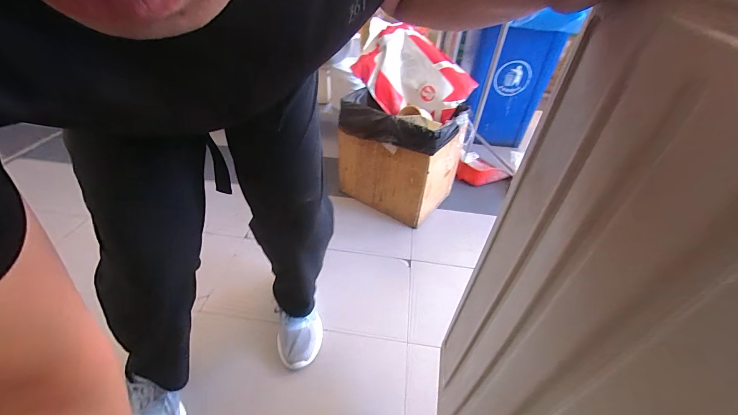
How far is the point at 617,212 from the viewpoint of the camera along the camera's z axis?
0.19 metres

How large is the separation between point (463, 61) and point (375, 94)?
790 mm

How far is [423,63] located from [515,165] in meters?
0.64

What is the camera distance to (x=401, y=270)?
3.597 feet

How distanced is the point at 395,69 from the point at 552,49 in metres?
0.73

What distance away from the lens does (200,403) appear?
32.05 inches

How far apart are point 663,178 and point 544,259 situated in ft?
0.46

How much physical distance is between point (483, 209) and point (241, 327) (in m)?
1.12

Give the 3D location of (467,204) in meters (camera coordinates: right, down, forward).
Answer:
(0.473, -0.013, 1.539)

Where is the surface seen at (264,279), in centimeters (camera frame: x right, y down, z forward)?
(-37.1, 25.5, 113.8)

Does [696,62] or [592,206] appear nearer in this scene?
[696,62]

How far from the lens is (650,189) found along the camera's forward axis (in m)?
0.16

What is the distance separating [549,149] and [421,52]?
3.306 feet

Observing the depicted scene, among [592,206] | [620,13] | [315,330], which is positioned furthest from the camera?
[315,330]

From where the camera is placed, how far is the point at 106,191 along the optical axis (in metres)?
0.42

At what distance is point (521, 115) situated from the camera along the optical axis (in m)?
1.60

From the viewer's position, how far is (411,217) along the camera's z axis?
120.4 cm

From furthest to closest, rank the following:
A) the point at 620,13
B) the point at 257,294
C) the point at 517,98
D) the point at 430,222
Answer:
the point at 517,98 → the point at 430,222 → the point at 257,294 → the point at 620,13

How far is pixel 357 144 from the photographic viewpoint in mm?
1193

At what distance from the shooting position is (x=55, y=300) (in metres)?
0.24

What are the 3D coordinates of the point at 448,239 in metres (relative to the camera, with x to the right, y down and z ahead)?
(0.326, 0.132, 1.314)

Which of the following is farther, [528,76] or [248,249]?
[528,76]

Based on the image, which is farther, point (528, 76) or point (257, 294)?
point (528, 76)
